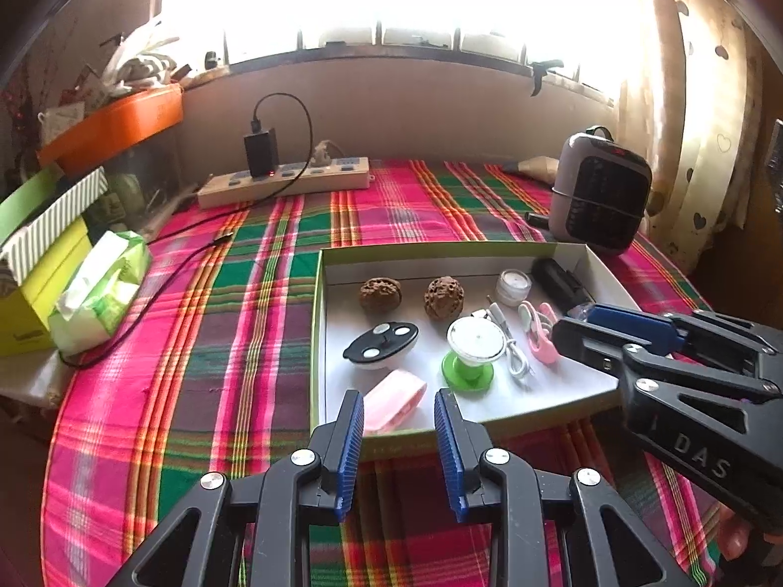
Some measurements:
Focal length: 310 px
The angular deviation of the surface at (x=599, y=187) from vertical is 6°.
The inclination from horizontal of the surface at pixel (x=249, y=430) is 0°.
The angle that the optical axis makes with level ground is 42°.
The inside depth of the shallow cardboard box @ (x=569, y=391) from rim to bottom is 35 mm.
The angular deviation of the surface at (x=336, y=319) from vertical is 89°.
